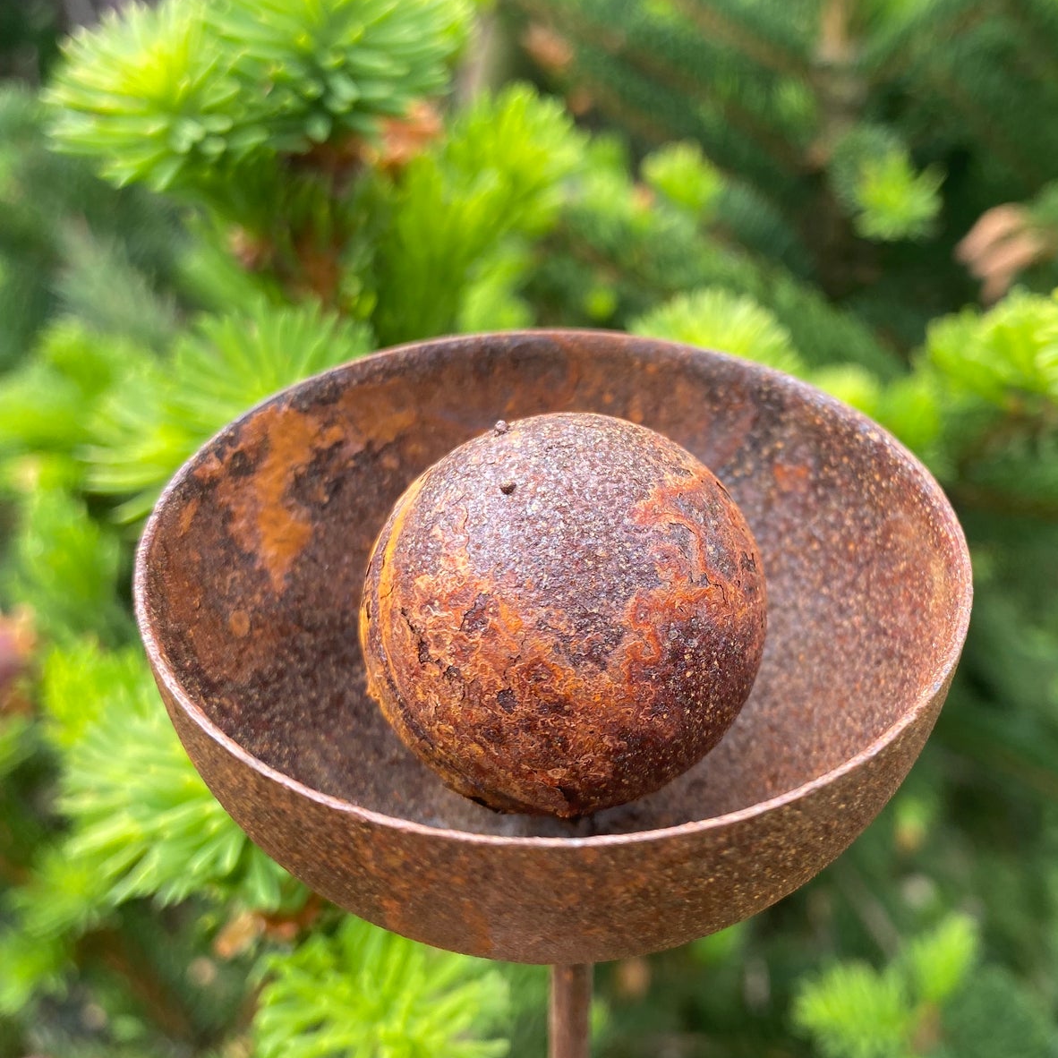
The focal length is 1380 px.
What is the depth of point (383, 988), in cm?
16.1
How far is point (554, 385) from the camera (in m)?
0.176
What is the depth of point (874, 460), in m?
0.158
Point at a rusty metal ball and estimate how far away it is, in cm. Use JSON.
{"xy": [564, 613], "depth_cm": 13.2}
